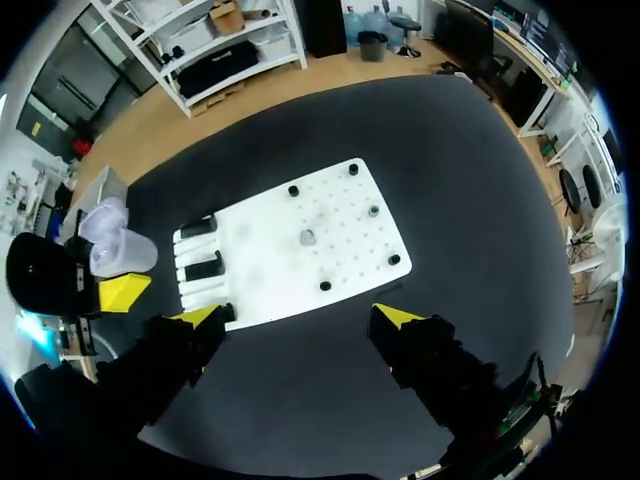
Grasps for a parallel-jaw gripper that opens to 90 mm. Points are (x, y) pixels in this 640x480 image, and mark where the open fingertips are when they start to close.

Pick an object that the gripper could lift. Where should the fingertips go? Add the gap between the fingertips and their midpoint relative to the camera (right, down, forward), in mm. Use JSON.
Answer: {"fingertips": [[294, 247], [324, 235]], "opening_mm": 36, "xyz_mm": [4, 9, 236]}

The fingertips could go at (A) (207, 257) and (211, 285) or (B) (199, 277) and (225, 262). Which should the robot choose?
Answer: A

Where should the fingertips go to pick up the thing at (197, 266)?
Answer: [[208, 255], [214, 287]]

